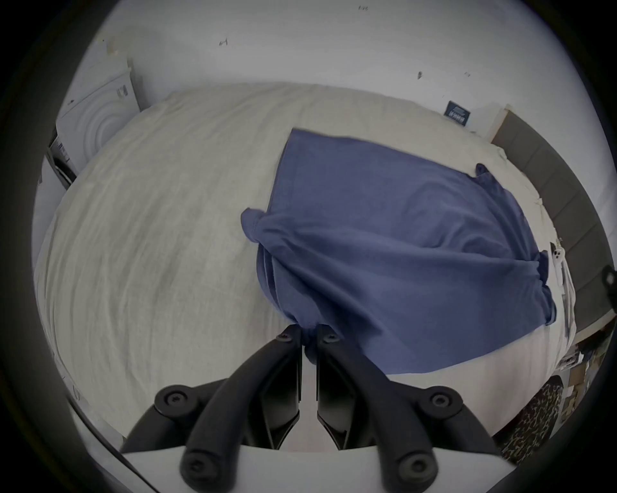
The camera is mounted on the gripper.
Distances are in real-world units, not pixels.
I want to know how far the spot at (252,176) is from the spot at (289,346). Roughly is fine. Don't use digits.
Answer:
eight inches
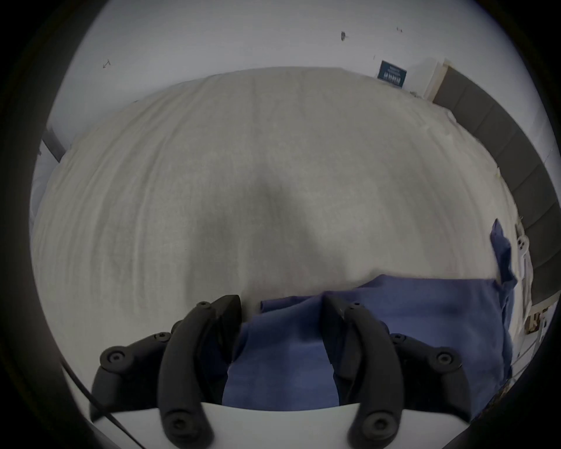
I want to know how far the spot at (272,125) is from the spot at (308,224). Roughly is fine. Don't use digits.
Answer:
six inches
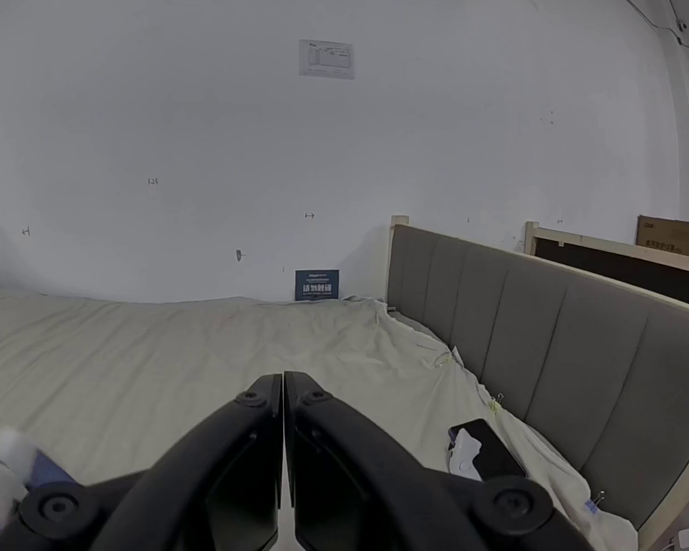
I want to know how far the spot at (512,166) is from the spot at (439,159). Roughly is fine. Don't use digits.
Answer:
eighteen inches
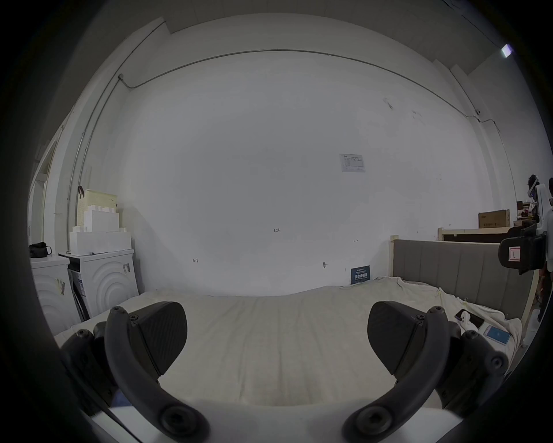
I want to know how far the spot at (271,362) is from the spot at (335,272). Roughly is fine. Don't use digits.
Answer:
thirty-four inches
